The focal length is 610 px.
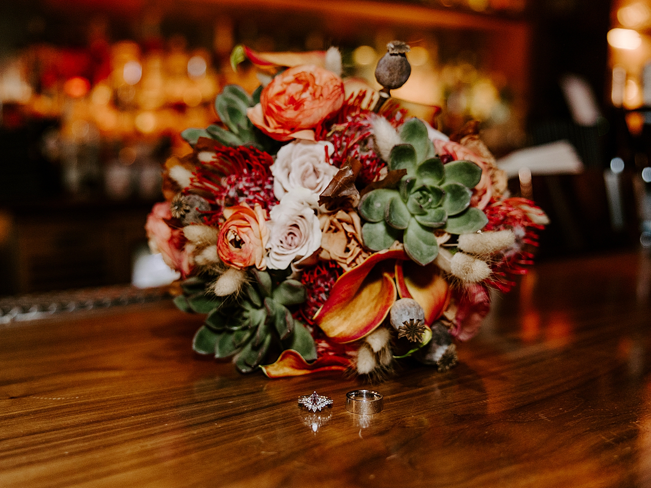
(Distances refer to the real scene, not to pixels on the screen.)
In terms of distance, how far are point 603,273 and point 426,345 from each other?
74 cm

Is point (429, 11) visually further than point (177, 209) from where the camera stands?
Yes

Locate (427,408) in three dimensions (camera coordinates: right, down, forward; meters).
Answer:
(0.08, 0.13, 0.49)

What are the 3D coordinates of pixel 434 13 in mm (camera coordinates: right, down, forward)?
(520, -1099, 2923)

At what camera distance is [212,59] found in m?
2.71

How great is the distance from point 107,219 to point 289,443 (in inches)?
77.8

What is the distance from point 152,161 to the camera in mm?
2502

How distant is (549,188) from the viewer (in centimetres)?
126

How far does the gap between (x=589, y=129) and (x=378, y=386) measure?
1.43 m

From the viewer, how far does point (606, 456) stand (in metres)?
0.41

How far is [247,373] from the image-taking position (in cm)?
58

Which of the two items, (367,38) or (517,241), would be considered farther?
(367,38)

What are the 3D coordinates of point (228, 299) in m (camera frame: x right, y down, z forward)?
(-0.09, 0.05, 0.57)

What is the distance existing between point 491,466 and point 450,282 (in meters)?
0.20

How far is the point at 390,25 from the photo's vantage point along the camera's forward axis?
3.04 meters

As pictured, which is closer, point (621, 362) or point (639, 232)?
point (621, 362)

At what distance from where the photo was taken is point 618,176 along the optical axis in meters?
1.45

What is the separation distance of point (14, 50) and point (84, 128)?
0.44 m

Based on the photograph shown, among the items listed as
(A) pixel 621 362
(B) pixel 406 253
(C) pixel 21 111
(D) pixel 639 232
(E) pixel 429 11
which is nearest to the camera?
(B) pixel 406 253

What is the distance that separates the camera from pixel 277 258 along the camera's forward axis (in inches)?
21.0

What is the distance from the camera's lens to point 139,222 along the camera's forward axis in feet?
7.54

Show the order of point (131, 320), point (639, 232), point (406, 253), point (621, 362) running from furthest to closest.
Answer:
1. point (639, 232)
2. point (131, 320)
3. point (621, 362)
4. point (406, 253)

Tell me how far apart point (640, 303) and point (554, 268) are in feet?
1.08
